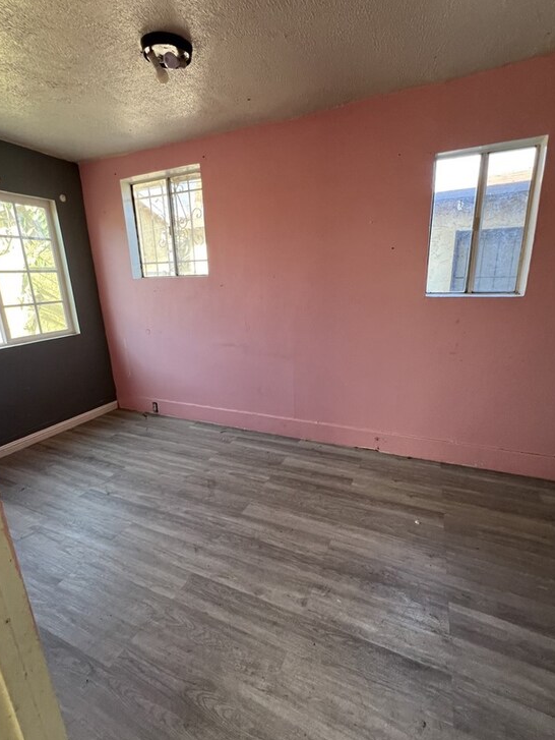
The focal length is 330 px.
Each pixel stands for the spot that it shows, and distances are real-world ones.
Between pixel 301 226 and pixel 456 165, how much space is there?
1101mm

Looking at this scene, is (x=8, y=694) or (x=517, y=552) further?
(x=517, y=552)

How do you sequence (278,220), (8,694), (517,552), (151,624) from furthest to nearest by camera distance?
(278,220) → (517,552) → (151,624) → (8,694)

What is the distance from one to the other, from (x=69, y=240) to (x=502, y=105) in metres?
3.66

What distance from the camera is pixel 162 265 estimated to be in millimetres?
3310

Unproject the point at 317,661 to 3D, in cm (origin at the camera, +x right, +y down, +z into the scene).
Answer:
(15, 111, 128)

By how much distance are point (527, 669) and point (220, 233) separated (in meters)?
3.15

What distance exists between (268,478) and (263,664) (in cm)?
120

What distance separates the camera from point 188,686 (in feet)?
3.95

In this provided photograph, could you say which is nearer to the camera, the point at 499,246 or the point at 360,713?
the point at 360,713

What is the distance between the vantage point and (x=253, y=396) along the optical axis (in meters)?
3.16

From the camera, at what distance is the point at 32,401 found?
3.02 m

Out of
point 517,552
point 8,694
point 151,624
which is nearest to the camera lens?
point 8,694

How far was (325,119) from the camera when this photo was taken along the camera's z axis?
2336mm

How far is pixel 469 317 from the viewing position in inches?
90.9

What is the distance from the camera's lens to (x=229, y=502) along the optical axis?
2.18 metres

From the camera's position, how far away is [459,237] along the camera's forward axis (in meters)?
2.32

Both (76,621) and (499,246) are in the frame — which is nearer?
(76,621)

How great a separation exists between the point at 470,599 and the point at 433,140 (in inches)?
102

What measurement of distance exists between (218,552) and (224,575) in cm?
15

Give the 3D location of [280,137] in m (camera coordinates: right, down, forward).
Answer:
(0.01, -1.77, 2.49)

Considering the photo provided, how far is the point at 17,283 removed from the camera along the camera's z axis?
114 inches

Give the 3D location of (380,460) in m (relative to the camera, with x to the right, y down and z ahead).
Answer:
(0.80, 0.71, 2.63)
